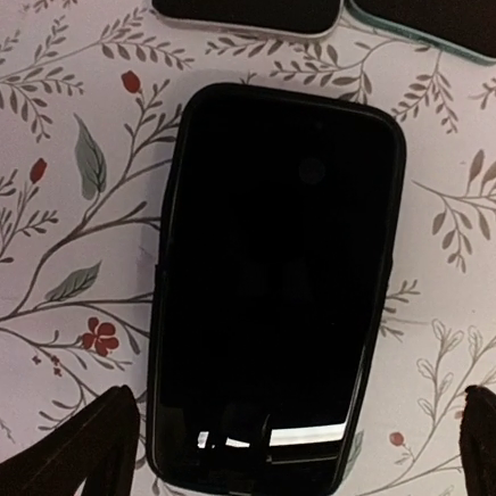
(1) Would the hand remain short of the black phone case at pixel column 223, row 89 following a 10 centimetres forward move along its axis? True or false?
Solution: False
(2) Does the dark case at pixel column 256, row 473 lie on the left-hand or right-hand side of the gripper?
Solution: left
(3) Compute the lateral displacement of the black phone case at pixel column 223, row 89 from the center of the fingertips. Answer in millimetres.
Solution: It comes to 24 millimetres to the left.
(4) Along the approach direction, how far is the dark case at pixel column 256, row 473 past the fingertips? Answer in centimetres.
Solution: 0.9 centimetres forward.
